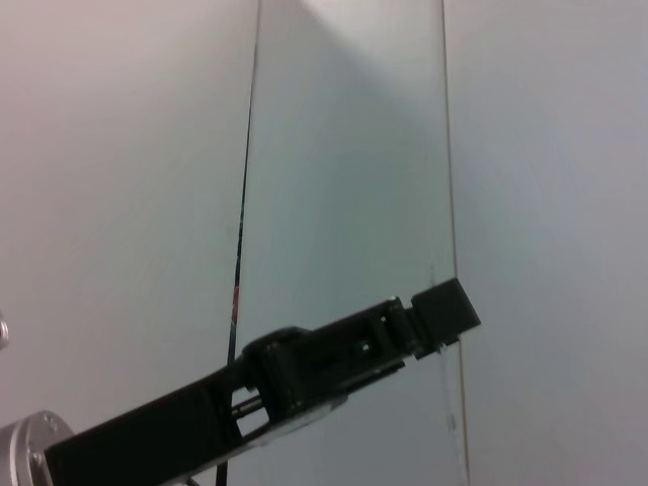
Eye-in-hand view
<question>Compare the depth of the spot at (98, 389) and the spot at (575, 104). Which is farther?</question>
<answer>The more distant is the spot at (98, 389).</answer>
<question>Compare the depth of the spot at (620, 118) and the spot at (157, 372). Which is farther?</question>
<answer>The more distant is the spot at (157, 372).</answer>
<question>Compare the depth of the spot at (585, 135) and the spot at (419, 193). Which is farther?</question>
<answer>The more distant is the spot at (419, 193).</answer>
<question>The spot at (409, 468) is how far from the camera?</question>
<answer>I'd estimate 58.7 cm.</answer>
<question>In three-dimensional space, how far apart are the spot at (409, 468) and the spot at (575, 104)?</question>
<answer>Best guess: 36.7 cm.</answer>
